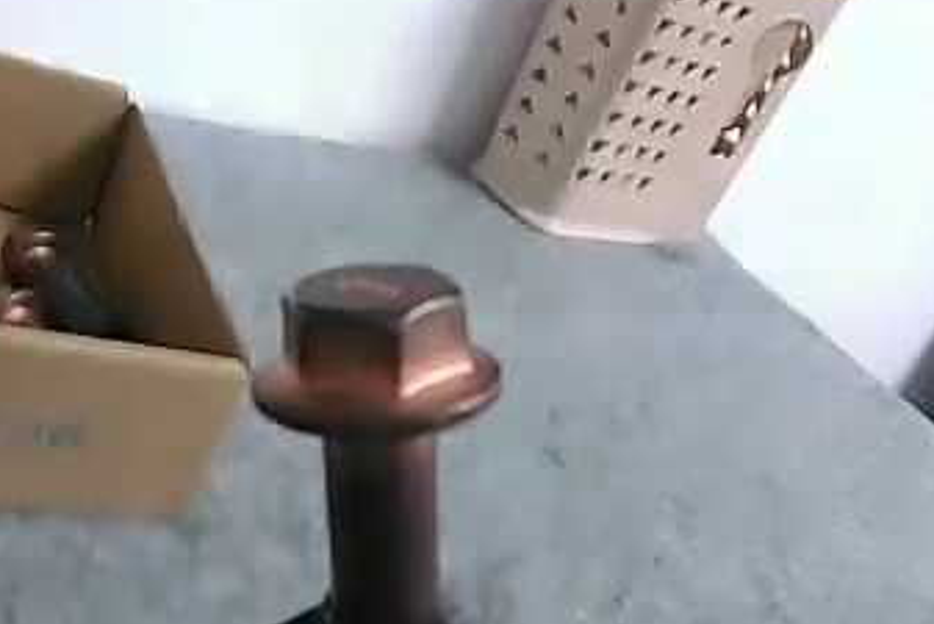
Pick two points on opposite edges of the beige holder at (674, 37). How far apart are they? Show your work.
Actual span ≈ 12.6 cm
Edges: (550, 6), (774, 110)
Span in pixels = sqrt((774 - 550)^2 + (110 - 6)^2) = 247 px
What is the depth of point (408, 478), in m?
0.106
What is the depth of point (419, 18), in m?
0.572
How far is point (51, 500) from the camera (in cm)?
29.8
